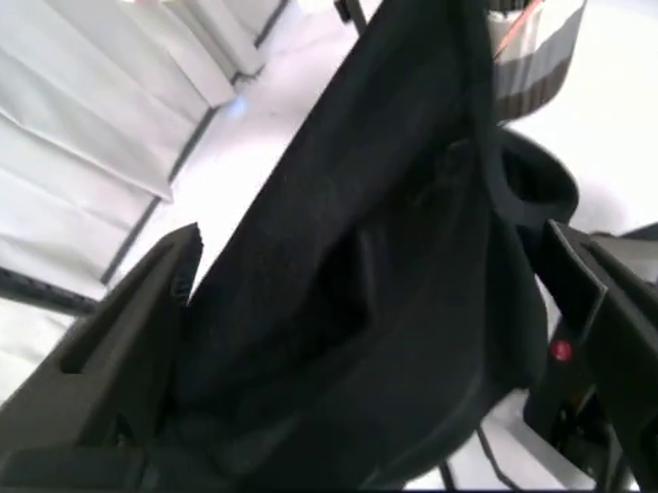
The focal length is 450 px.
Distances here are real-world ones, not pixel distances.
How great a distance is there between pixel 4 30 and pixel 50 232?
537mm

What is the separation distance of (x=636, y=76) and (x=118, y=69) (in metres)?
1.391

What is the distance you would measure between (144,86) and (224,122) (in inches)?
11.05

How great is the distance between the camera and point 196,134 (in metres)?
1.577

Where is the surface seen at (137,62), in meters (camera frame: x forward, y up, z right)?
(1.357, 0.561, -0.579)

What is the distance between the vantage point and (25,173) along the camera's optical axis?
3.942ft

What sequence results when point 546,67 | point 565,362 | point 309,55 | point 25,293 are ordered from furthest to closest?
1. point 309,55
2. point 546,67
3. point 565,362
4. point 25,293

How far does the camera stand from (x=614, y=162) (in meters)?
1.005

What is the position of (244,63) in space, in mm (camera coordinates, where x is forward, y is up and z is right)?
(1510, 619, -283)

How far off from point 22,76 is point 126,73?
292 millimetres

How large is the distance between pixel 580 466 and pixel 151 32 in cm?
149.3

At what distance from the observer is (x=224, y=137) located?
155.0 centimetres

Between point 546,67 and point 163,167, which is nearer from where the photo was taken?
point 546,67

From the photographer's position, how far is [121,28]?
1278 millimetres

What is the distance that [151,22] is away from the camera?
1.308 metres

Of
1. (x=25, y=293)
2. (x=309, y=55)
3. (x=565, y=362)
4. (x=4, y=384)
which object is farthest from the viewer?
(x=309, y=55)

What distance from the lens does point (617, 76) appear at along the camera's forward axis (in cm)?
107.3

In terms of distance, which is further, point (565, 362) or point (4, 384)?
point (4, 384)

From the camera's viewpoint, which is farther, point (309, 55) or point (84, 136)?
point (309, 55)

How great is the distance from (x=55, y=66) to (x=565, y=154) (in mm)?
1317

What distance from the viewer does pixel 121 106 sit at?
1360 millimetres

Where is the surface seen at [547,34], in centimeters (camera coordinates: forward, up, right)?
(87.0, 41.9, 43.3)

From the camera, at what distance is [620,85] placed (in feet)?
3.488
